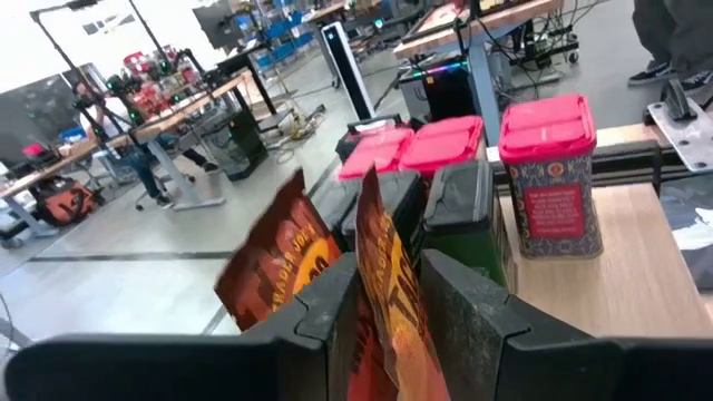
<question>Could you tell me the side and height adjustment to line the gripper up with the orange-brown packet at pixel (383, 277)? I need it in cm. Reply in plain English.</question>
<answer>I'd say 0.3 centimeters left and 0.1 centimeters down.</answer>
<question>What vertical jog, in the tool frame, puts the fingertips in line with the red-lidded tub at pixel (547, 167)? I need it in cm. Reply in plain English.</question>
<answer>0.8 centimeters up in the tool frame.</answer>
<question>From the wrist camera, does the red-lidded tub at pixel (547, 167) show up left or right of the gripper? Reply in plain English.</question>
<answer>Right, no doubt.</answer>
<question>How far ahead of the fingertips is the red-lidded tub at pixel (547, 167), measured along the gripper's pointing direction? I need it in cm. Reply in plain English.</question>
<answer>8.9 centimeters from the fingertips.</answer>
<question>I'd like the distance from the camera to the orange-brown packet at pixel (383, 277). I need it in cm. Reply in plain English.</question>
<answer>Its depth is about 10.6 centimeters.</answer>
